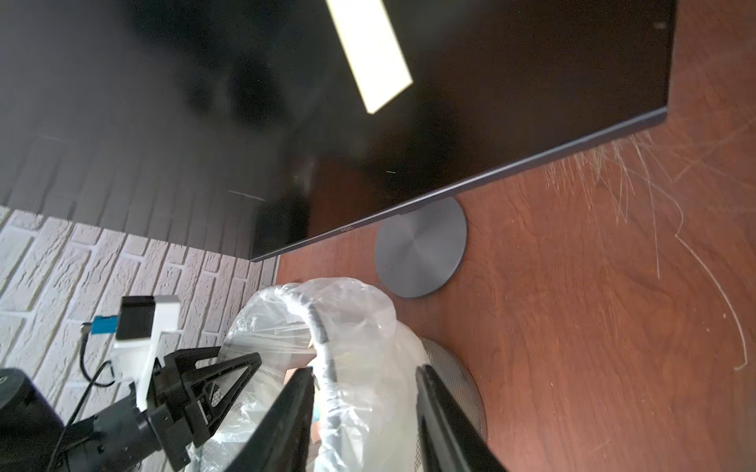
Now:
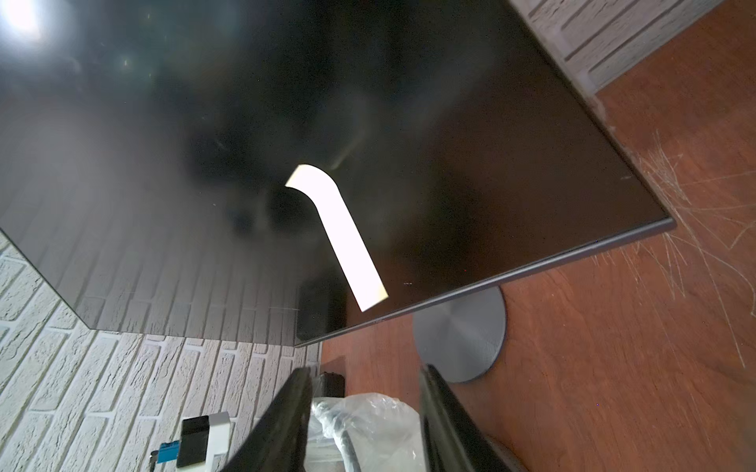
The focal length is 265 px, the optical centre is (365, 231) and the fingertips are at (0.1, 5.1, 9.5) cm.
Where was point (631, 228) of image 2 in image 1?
[624, 120]
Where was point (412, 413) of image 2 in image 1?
[382, 294]
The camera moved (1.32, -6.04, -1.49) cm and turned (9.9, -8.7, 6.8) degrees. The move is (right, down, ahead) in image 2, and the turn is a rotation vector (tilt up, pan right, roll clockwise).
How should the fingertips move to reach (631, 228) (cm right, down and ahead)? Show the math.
Same point in image 1: (624, 120)
Lens distortion: small
Corrected for the turn = (624, 120) rotated by (-9.9, 8.7, -6.8) degrees = (678, 122)
Shift in y = 122 - 228 = -106 px
Pixels from centre = 122 - 231 = -109 px
Depth = (focal length × move down - pixels from centre × move ahead) / shift = (265 × (-6.04) - (-109) × (-1.49)) / (-106) = (-1600.6 - 162.41) / (-106) = -1763.01 / (-106) = 16.6 cm
Right of the camera = (x - centre x) × depth / focal length = (631 - 365) × 16.6 / 265 = 16.7 cm
Down from the camera = (y - centre y) × depth / focal length = (228 - 231) × 16.6 / 265 = -0.2 cm
From the fingertips = (right, down, depth) - fingertips = (16.7, -0.2, 16.6) - (0.1, 5.1, 9.5) = (16.6, -5.3, 7.1) cm
Is that point where the fingertips would close? no
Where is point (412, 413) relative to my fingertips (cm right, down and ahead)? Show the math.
Same point in image 1: (382, 294)
Lens distortion: small, but non-square pixels can throw off triangulation
Depth ≈ 22.8 cm
Right of the camera ≈ 4.1 cm
Down from the camera ≈ 14.6 cm
From the fingertips = (right, down, depth) - fingertips = (4.1, 14.6, 22.8) - (0.1, 5.1, 9.5) = (4.0, 9.5, 13.3) cm
Is that point where the fingertips would close? no
